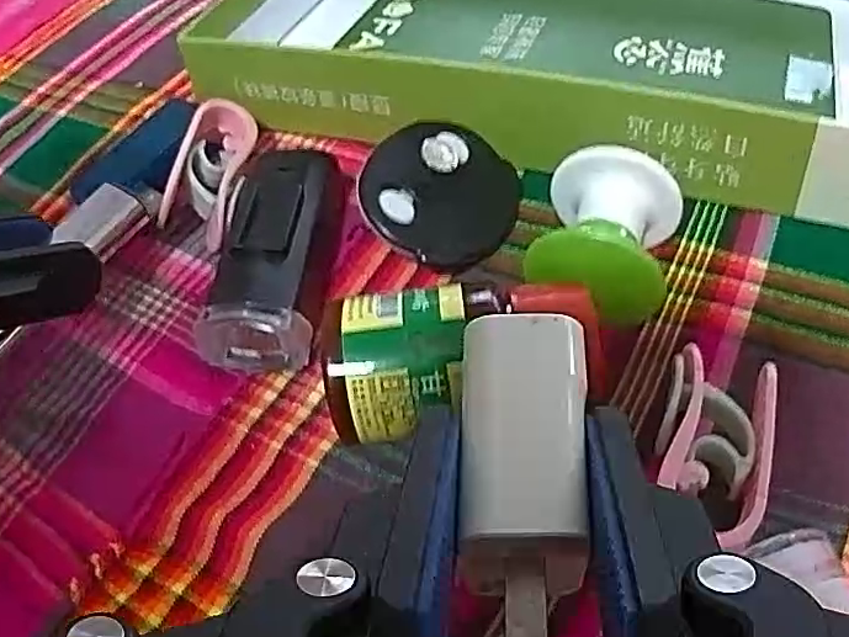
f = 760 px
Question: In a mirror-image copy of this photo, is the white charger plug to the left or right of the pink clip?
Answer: Right.

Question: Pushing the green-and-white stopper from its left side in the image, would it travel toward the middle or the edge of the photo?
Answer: The edge.

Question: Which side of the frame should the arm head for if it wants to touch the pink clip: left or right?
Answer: Right.

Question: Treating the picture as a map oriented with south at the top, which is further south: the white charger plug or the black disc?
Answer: The black disc.

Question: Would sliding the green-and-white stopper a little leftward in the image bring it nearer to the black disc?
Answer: Yes.

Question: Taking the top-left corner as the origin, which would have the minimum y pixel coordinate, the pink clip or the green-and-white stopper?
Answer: The green-and-white stopper.

